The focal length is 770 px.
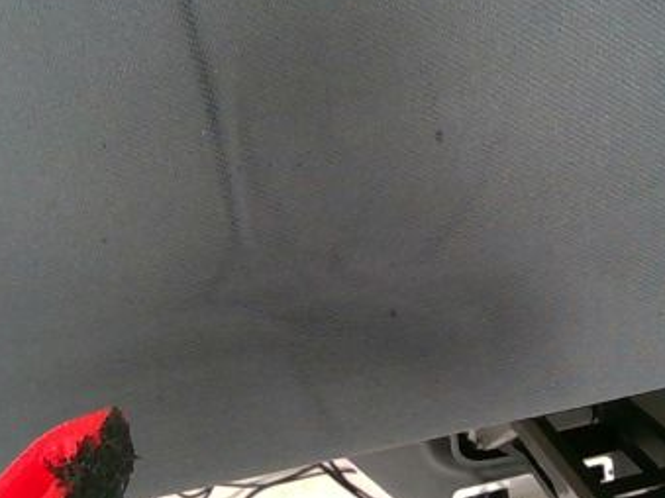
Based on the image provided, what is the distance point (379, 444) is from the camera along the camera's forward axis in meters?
0.188

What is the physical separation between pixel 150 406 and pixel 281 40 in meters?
0.089

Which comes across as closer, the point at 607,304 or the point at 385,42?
the point at 385,42

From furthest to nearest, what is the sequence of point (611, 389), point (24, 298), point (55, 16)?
1. point (611, 389)
2. point (24, 298)
3. point (55, 16)

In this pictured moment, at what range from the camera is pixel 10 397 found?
175mm

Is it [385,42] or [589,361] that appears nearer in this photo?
[385,42]

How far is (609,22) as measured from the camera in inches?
6.04

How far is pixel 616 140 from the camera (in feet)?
0.539

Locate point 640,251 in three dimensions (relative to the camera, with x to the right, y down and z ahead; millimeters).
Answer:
(72, 1, 176)

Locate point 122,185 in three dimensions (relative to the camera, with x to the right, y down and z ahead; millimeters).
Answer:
(-43, -13, 158)

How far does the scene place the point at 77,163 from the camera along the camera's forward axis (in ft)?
0.510

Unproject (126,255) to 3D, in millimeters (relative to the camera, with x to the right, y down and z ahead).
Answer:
(-44, 2, 164)

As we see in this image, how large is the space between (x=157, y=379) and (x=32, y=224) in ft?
0.146

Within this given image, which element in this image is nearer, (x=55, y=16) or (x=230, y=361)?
(x=55, y=16)

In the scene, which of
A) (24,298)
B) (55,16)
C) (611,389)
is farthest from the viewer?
(611,389)

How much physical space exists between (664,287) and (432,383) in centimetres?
6.1

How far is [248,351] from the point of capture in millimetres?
176

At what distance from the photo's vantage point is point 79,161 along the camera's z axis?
155 millimetres

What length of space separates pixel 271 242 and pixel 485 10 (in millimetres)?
65

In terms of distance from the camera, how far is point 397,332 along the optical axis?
17.8 centimetres

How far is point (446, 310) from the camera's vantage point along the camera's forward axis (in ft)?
0.581

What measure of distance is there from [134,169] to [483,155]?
0.239 feet

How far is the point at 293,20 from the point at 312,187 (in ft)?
0.112
